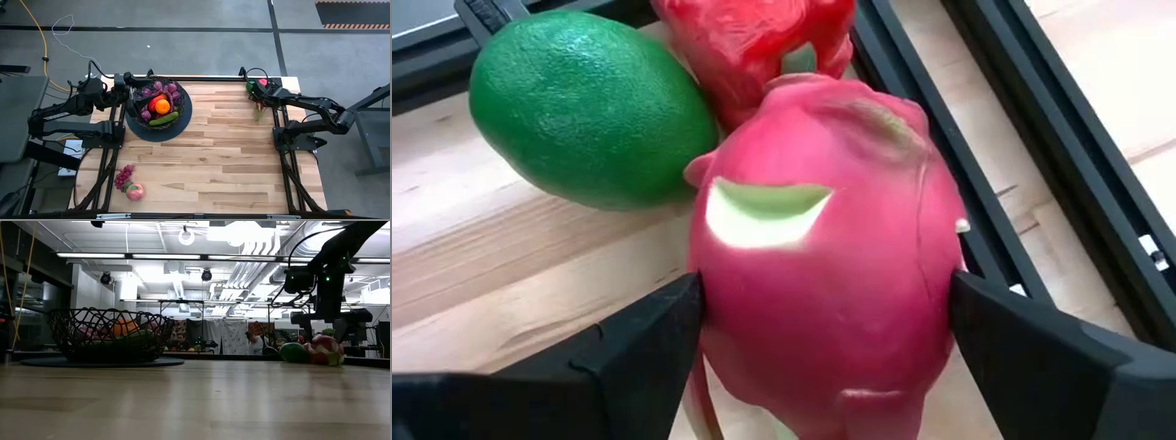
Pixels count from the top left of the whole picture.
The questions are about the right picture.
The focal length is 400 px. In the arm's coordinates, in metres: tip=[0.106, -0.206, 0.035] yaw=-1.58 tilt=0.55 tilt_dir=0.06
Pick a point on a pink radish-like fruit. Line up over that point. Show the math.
Pink radish-like fruit: pixel (827, 244)
Going straight down, the gripper lands at: (830, 287)
Offset right in the image ≈ -0.002 m
Offset up in the image ≈ 0.009 m
Image right, in the arm's axes = (cos(yaw), sin(yaw)) = (cos(-1.58), sin(-1.58)) = (-0.009, -1.000)
Image up, in the arm's axes = (-sin(yaw), cos(yaw)) = (1.000, -0.009)
Move = offset right × image right + offset up × image up = -0.002 × (-0.009, -1.000) + 0.009 × (1.000, -0.009) = (0.009, 0.002) m
New position = tip + move = (0.106, -0.206) + (0.009, 0.002) = (0.115, -0.204) m
Length of the move = √(0.009² + 0.002²) = 0.009 m
Lined up already (within 0.02 m)? 0.009 < 0.02, so yes
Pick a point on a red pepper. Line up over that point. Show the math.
Red pepper: pixel (759, 43)
Going straight down, the gripper lands at: (830, 287)
Offset right in the image ≈ -0.022 m
Offset up in the image ≈ 0.076 m
Image right, in the arm's axes = (cos(yaw), sin(yaw)) = (cos(-1.58), sin(-1.58)) = (-0.009, -1.000)
Image up, in the arm's axes = (-sin(yaw), cos(yaw)) = (1.000, -0.009)
Move = offset right × image right + offset up × image up = -0.022 × (-0.009, -1.000) + 0.076 × (1.000, -0.009) = (0.076, 0.021) m
New position = tip + move = (0.106, -0.206) + (0.076, 0.021) = (0.182, -0.185) m
Length of the move = √(0.076² + 0.021²) = 0.079 m
Lined up already (within 0.02 m)? 0.079 ≥ 0.02, so no
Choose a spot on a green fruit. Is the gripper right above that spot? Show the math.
Green fruit: pixel (588, 110)
Going straight down, the gripper lands at: (830, 287)
Offset right in the image ≈ -0.074 m
Offset up in the image ≈ 0.053 m
Image right, in the arm's axes = (cos(yaw), sin(yaw)) = (cos(-1.58), sin(-1.58)) = (-0.009, -1.000)
Image up, in the arm's axes = (-sin(yaw), cos(yaw)) = (1.000, -0.009)
Move = offset right × image right + offset up × image up = -0.074 × (-0.009, -1.000) + 0.053 × (1.000, -0.009) = (0.054, 0.074) m
New position = tip + move = (0.106, -0.206) + (0.054, 0.074) = (0.160, -0.132) m
Length of the move = √(0.054² + 0.074²) = 0.092 m
Lined up (within 0.02 m)? 0.092 ≥ 0.02, so no
